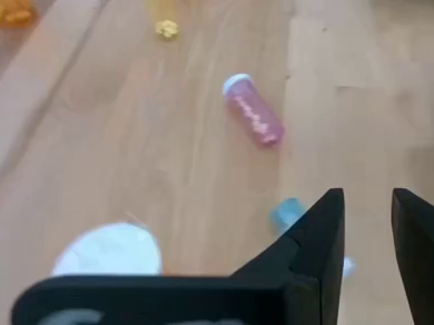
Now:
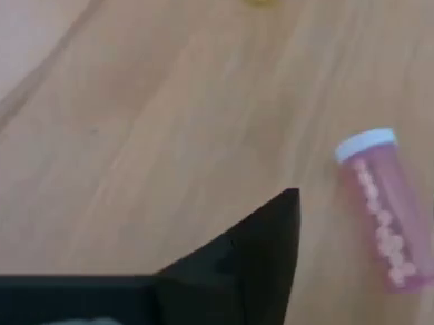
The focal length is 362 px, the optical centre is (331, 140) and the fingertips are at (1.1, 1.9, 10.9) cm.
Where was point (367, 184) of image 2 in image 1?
[244, 105]
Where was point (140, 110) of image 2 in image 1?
[115, 98]
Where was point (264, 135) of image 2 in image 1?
[184, 100]
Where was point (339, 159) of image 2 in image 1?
[224, 94]
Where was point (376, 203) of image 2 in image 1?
[250, 112]
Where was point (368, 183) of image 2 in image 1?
[245, 105]
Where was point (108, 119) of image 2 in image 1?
[98, 105]
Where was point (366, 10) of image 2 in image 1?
[231, 32]
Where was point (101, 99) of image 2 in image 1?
[92, 96]
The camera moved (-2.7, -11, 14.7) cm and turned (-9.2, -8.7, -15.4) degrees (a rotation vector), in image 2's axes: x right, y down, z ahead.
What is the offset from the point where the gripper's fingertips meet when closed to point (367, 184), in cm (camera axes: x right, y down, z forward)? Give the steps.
Same point in image 1: (244, 105)
Lens distortion: small
Corrected for the turn = (244, 105) rotated by (9.2, 8.7, 15.4) degrees = (318, 32)
Shift in y = 32 - 184 = -152 px
Pixels from centre = 32 - 140 = -108 px
Depth = (focal length * move down - pixels from centre * move ahead) / shift = (362 * (-11) - (-108) * 14.7) / (-152) = (-3982 - (-1587.6)) / (-152) = -2394.4 / (-152) = 15.8 cm
Right of the camera = (x - centre x) * depth / focal length = (367 - 331) * 15.8 / 362 = 1.6 cm
Down from the camera = (y - centre y) * depth / focal length = (184 - 140) * 15.8 / 362 = 1.9 cm
From the fingertips = (right, down, depth) - fingertips = (1.6, 1.9, 15.8) - (1.1, 1.9, 10.9) = (0.5, 0.0, 4.9) cm
If I closed now, would that point be between the fingertips? no
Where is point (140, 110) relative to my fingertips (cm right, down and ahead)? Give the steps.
Same point in image 1: (115, 98)
Lens distortion: small
Corrected for the turn = (115, 98) rotated by (9.2, 8.7, 15.4) degrees = (201, -5)
Shift in y = -5 - 110 = -115 px
Pixels from centre = -5 - 140 = -145 px
Depth = (focal length * move down - pixels from centre * move ahead) / shift = (362 * (-11) - (-145) * 14.7) / (-115) = (-3982 - (-2131.5)) / (-115) = -1850.5 / (-115) = 16.1 cm
Right of the camera = (x - centre x) * depth / focal length = (140 - 331) * 16.1 / 362 = -8.5 cm
Down from the camera = (y - centre y) * depth / focal length = (110 - 140) * 16.1 / 362 = -1.3 cm
From the fingertips = (right, down, depth) - fingertips = (-8.5, -1.3, 16.1) - (1.1, 1.9, 10.9) = (-9.6, -3.2, 5.2) cm
If I closed now, would that point be between the fingertips? no
